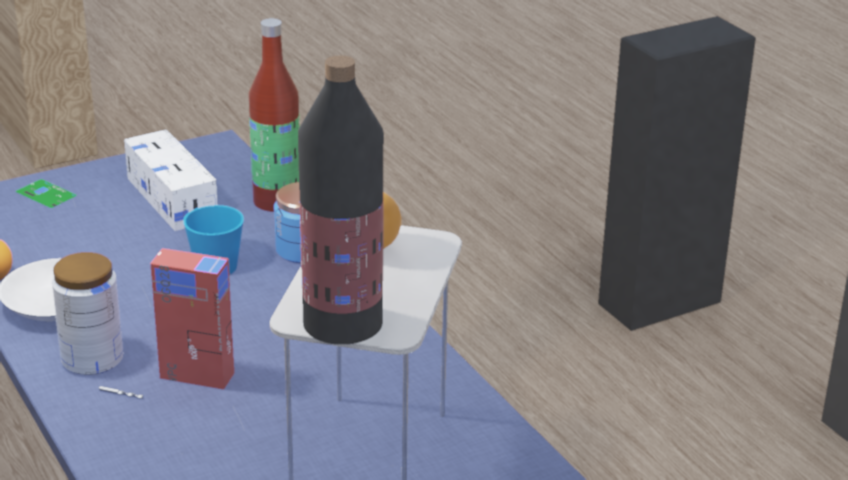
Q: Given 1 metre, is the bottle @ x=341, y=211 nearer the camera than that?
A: no
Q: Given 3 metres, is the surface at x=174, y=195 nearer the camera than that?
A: yes
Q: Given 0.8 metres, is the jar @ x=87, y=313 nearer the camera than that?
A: no
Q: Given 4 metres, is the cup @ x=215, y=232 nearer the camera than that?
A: yes
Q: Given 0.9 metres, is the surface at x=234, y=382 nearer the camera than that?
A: no
